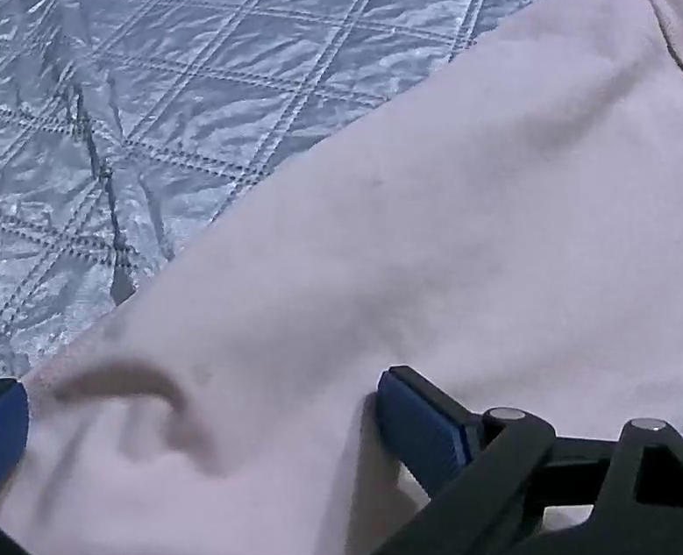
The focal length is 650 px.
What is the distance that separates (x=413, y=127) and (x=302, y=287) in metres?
0.068

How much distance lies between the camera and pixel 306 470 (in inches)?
5.83

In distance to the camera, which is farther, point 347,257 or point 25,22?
point 25,22

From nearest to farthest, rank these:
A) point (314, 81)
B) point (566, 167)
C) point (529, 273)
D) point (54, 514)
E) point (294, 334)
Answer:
point (54, 514), point (294, 334), point (529, 273), point (566, 167), point (314, 81)

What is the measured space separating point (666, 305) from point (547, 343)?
4.6cm

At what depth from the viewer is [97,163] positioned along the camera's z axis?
22.5 centimetres

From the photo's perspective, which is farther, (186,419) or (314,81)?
(314,81)

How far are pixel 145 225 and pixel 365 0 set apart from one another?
0.161 metres

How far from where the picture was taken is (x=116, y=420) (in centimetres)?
14.7

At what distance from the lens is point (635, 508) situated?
0.245 feet

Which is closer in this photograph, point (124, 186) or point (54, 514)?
point (54, 514)

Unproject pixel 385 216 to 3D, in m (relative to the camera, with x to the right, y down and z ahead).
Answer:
(0.013, -0.017, 0.186)

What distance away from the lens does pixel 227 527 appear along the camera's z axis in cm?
13.8

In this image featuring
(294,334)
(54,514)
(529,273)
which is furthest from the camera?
(529,273)

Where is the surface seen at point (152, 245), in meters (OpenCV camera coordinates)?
(-0.060, -0.010, 0.203)

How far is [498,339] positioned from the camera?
0.171m

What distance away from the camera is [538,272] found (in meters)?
0.187

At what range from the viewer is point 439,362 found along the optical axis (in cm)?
16.5

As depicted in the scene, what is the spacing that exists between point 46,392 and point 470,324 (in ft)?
0.361

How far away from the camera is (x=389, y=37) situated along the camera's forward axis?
0.270 m

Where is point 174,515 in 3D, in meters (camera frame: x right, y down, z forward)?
(-0.035, 0.054, 0.138)

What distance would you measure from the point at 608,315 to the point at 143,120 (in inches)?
7.14

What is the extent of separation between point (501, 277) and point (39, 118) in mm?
192
